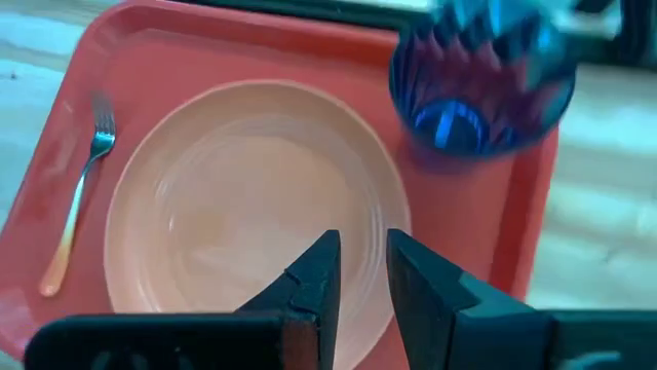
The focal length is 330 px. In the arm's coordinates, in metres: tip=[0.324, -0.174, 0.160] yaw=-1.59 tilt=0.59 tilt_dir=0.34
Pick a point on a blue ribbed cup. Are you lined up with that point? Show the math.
Blue ribbed cup: pixel (480, 84)
Going straight down, the gripper lands at: (395, 246)
Offset right in the image: about 0.064 m
Offset up in the image: about 0.109 m
Image right, in the arm's axes = (cos(yaw), sin(yaw)) = (cos(-1.59), sin(-1.59)) = (-0.019, -1.000)
Image up, in the arm's axes = (-sin(yaw), cos(yaw)) = (1.000, -0.019)
Move = offset right * image right + offset up * image up = 0.064 * (-0.019, -1.000) + 0.109 * (1.000, -0.019) = (0.108, -0.066) m
Target = tip + move = (0.324, -0.174) + (0.108, -0.066) = (0.432, -0.240) m
Length of the move = sqrt(0.108^2 + (-0.066)^2) = 0.127 m
Lined up (within 0.02 m)? 0.127 >= 0.02, so no
